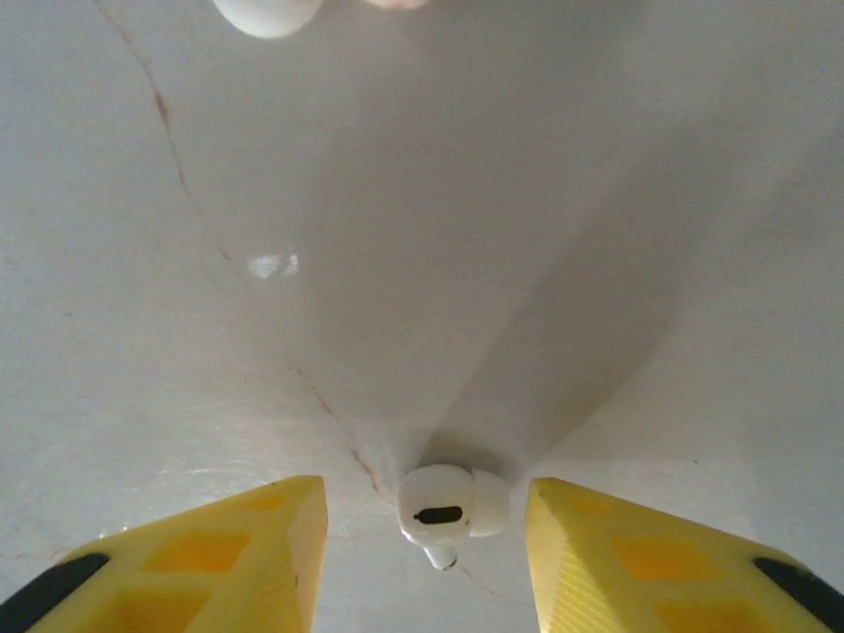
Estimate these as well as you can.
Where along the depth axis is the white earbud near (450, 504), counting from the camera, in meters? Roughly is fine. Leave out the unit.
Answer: 0.10
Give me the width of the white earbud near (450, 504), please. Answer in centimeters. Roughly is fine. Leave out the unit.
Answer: 2
